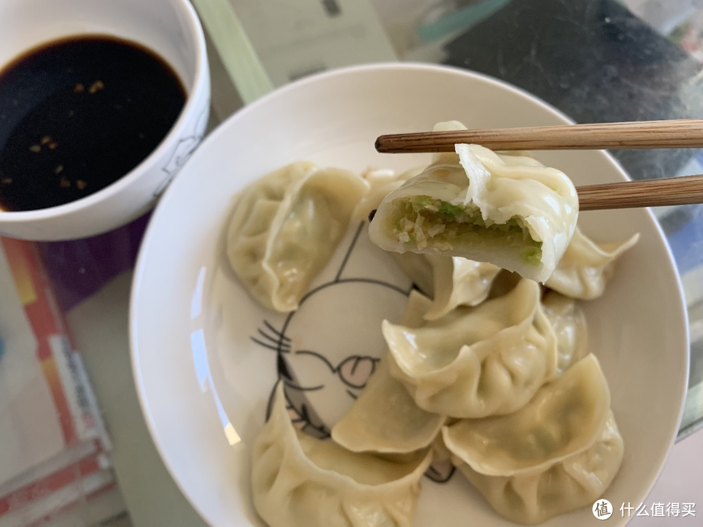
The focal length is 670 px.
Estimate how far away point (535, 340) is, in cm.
23.3
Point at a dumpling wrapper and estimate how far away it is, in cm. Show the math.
Position in the image: (483, 211)
Edge pixels: (377, 210), (577, 214)
Size in pixels = √((577 - 377)² + (214 - 210)²) = 200 px
Physical size ≈ 5.3 cm
Depth = focal length × physical size / size in pixels = 670 × 5.3 / 200 = 17.8 cm
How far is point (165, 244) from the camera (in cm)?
24.0
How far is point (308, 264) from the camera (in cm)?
26.0
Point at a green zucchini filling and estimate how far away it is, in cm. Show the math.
Position in the image: (458, 228)
Edge pixels: (395, 215), (541, 244)
Size in pixels = √((541 - 395)² + (244 - 215)²) = 149 px
Physical size ≈ 4.0 cm
Depth = focal length × physical size / size in pixels = 670 × 4.0 / 149 = 18.0 cm
